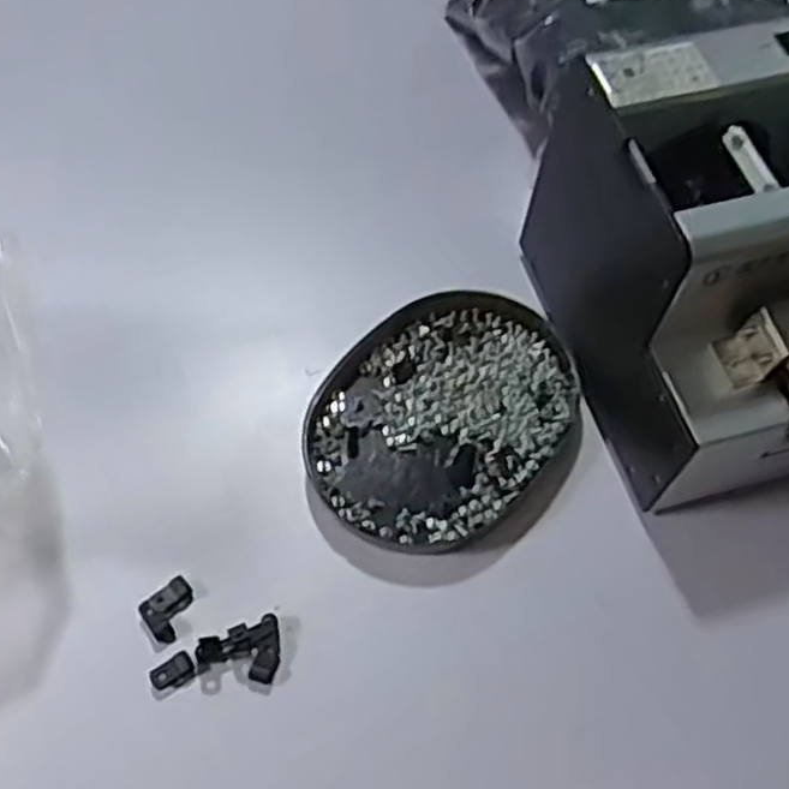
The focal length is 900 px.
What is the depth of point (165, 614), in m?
0.436
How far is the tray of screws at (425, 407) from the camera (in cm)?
48.8
